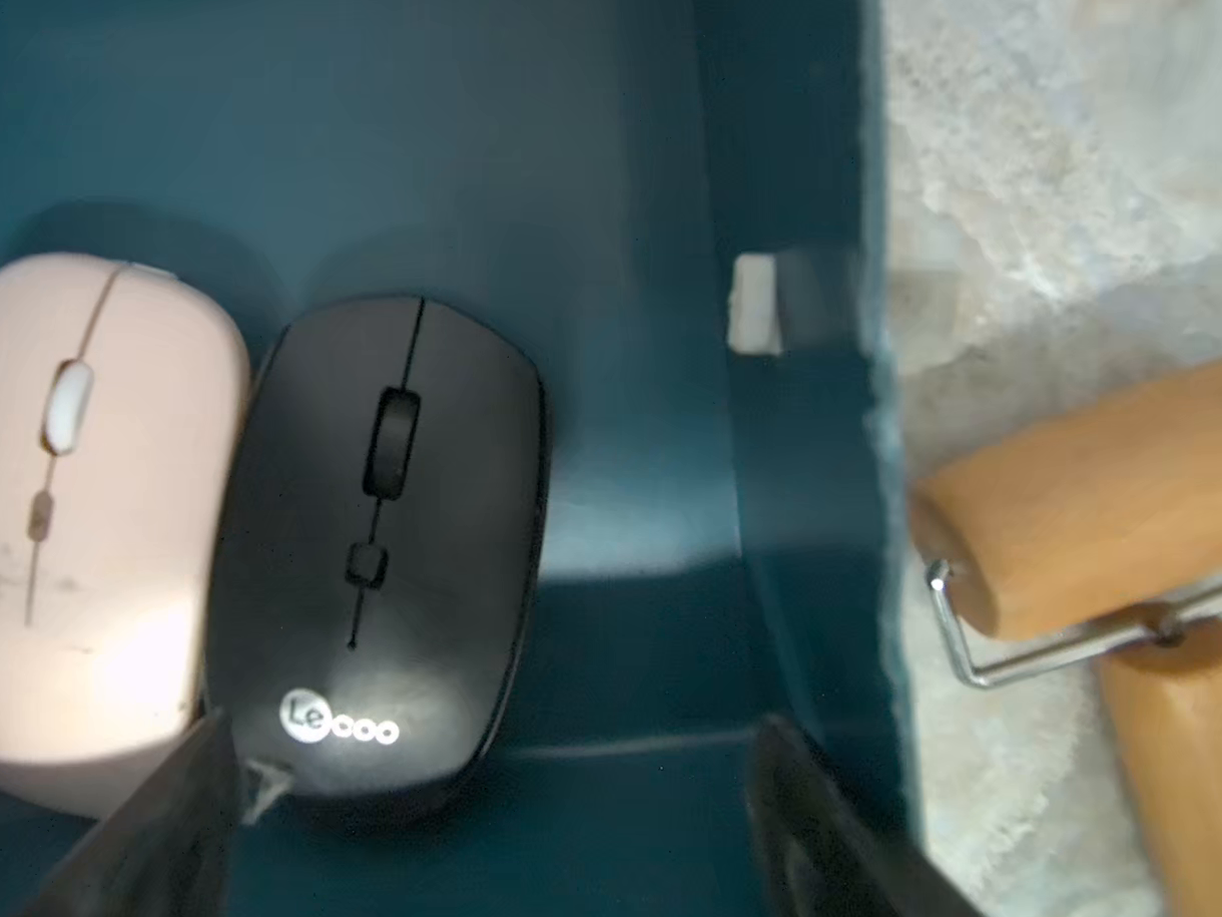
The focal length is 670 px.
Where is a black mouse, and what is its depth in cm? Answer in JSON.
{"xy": [381, 543], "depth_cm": 11.8}
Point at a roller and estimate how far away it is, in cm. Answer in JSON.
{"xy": [1151, 492], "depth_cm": 10.6}
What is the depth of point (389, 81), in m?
0.129
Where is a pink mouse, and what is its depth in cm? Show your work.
Position in the image: (59, 521)
Opposite edges: (20, 797), (111, 261)
Size in pixels = √((111 - 20)² + (797 - 261)²) = 544 px
True size ≈ 10.0 cm
Distance = focal length · true size / size in pixels = 670 · 10.0 / 544 = 12.3 cm
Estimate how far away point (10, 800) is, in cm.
15.8
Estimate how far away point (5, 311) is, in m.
0.122
